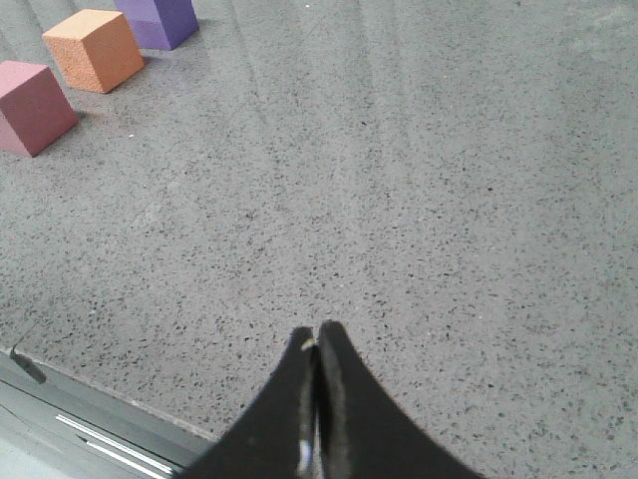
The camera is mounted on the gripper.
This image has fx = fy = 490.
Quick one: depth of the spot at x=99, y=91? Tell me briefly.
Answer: Depth: 0.515 m.
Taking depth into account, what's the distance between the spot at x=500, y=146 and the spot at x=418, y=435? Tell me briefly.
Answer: Best guess: 0.334 m.
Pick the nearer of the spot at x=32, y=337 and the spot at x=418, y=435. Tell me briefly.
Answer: The spot at x=418, y=435 is closer.
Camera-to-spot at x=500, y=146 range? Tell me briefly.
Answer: It's 0.368 m away.
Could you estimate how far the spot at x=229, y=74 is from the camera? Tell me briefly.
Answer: Maybe 0.510 m.
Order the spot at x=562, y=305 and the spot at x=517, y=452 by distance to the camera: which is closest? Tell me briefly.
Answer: That's the spot at x=517, y=452.
